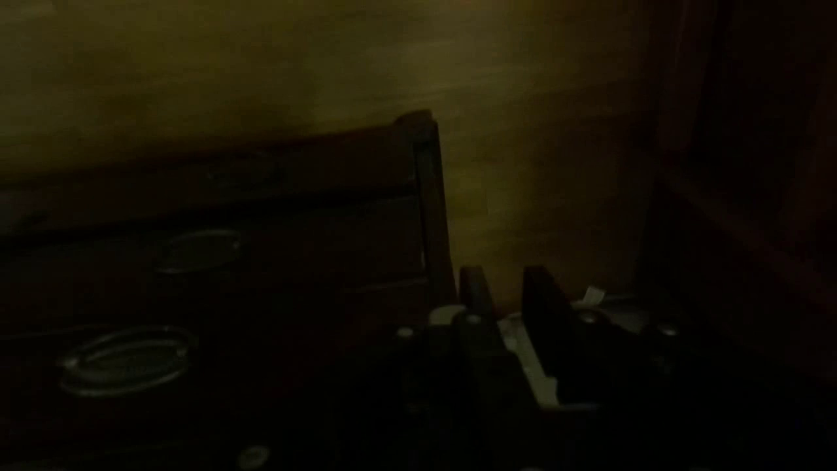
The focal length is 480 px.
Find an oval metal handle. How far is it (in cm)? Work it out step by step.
Position in the image: (127, 362)
Opposite edges: (61, 374), (189, 350)
Size in the image = sqrt((189 - 61)^2 + (374 - 350)^2) = 130 px
Actual size: about 9.8 cm
Depth = focal length * actual size / size in the image = 480 * 9.8 / 130 = 36.2 cm
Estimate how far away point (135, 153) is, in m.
0.900
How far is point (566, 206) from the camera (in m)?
1.007
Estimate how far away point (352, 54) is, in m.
0.836
